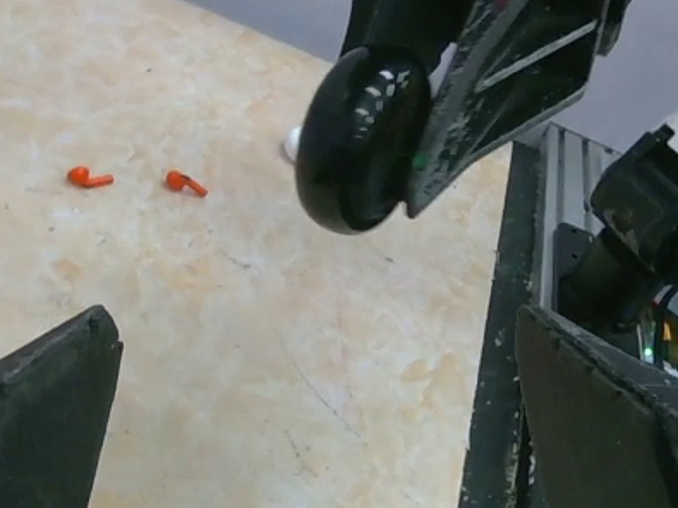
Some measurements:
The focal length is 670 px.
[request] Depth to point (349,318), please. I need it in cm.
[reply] 47.1 cm
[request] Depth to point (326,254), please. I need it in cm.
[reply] 51.1 cm
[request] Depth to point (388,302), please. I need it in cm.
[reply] 49.4 cm
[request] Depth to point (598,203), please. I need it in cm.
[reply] 49.7 cm
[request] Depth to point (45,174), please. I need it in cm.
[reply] 47.6 cm
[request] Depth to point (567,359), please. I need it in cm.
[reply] 12.6 cm
